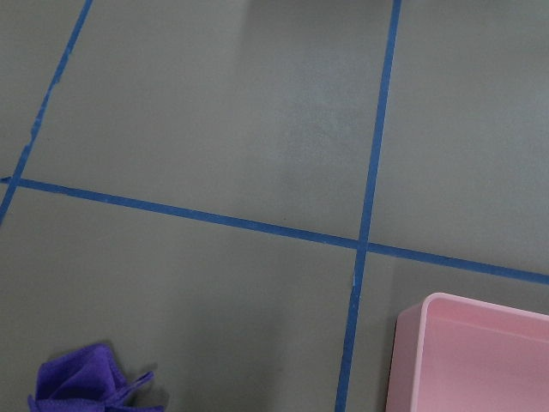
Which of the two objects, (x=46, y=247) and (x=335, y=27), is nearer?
(x=46, y=247)

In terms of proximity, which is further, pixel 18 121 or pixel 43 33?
pixel 43 33

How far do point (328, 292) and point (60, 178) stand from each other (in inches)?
13.07

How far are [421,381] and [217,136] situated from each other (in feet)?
1.120

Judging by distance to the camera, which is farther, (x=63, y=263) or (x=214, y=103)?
(x=214, y=103)

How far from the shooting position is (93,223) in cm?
44.3

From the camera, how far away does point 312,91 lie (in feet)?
1.599

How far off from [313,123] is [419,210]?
0.522 feet

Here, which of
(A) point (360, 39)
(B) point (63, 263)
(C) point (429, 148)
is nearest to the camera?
(B) point (63, 263)

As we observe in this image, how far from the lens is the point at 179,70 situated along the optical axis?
49.8 centimetres

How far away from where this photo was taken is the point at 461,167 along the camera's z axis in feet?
1.498

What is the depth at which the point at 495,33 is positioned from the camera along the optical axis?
508 mm

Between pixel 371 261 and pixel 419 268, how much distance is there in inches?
1.98

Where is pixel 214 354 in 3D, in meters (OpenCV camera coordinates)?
(-0.062, 0.153, 0.403)

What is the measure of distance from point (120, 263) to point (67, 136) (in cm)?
17.1

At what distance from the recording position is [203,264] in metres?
0.429

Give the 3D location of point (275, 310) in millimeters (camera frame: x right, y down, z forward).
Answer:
(0, 110, 414)

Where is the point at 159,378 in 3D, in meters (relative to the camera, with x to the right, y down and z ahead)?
(-0.116, 0.175, 0.399)

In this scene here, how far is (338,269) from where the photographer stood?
42.5 cm

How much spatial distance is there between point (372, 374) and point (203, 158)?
0.970ft

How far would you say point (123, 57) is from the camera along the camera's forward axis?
50.5 cm

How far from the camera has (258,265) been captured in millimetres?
428

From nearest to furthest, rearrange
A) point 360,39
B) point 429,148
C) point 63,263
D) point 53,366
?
point 53,366 < point 63,263 < point 429,148 < point 360,39
